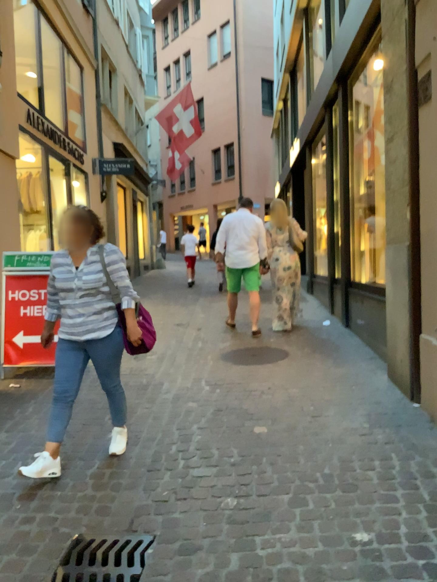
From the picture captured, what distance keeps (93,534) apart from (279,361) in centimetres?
293

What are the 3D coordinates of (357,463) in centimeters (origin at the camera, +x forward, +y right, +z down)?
(273, 78, 101)

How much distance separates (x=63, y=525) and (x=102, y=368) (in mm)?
917

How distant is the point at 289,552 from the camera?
6.59ft

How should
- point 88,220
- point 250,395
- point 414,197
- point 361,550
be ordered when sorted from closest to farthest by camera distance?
point 361,550, point 88,220, point 414,197, point 250,395

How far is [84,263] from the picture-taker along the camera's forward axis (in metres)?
2.85

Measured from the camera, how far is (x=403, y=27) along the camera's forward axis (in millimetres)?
3217

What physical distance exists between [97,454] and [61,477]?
31 centimetres

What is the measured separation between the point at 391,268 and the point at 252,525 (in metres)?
2.18

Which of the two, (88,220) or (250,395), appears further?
(250,395)

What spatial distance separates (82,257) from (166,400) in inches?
62.4

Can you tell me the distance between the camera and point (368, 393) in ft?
12.6

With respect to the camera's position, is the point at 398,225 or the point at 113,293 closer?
the point at 113,293

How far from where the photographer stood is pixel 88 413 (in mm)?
3662

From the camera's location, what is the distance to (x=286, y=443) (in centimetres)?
305

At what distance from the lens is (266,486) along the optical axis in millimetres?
2547

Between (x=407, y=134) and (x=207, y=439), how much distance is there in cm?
246

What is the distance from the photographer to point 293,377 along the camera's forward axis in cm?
438

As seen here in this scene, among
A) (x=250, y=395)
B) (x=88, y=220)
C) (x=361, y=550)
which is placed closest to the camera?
(x=361, y=550)

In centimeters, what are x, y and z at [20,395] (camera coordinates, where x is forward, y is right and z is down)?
(412, -167, 94)

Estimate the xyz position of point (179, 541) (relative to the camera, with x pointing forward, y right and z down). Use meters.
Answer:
(2.16, -0.17, 1.14)

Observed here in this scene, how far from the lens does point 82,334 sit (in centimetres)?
285
